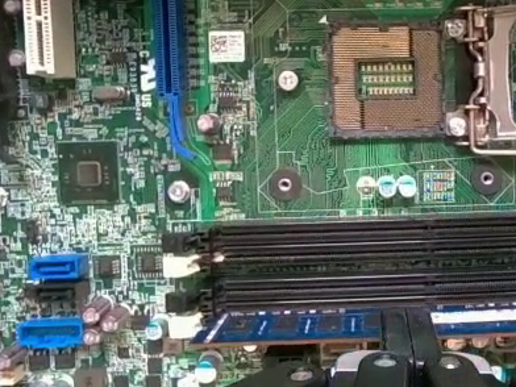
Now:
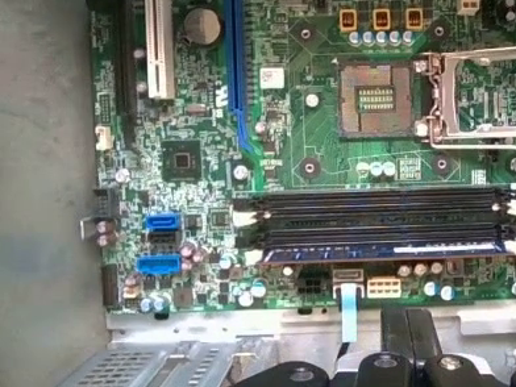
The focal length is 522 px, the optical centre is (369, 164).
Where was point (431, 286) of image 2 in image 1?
hidden
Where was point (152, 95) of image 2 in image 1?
[32, 70]
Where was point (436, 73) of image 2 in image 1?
[480, 38]
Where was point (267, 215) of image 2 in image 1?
[219, 258]
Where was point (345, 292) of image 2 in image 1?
hidden
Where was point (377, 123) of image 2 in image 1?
[388, 115]
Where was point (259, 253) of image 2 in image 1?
[204, 320]
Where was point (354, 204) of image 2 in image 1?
[353, 241]
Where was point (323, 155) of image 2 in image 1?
[305, 166]
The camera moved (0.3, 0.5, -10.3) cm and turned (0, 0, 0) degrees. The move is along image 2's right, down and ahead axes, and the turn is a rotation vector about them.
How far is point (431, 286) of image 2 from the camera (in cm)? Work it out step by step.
In image 1: hidden, so can't triangulate
Estimated depth ≈ 29.3 cm
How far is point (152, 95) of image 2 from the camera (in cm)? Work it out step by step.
In image 1: (32, 70)
Lens distortion: small
With the camera's turn undone = (32, 70) rotated by (0, 0, 0) degrees = (32, 70)
Parallax in x = 32 − 152 = -120 px
Pixels from centre = 32 − 369 = -337 px
Depth = (focal length × move right − pixels from centre × move ahead) / parallax = (522 × 0.3 − (-337) × (-10.3)) / (-120) = (156.6 − 3471.1) / (-120) = -3314.5 / (-120) = 27.6 cm
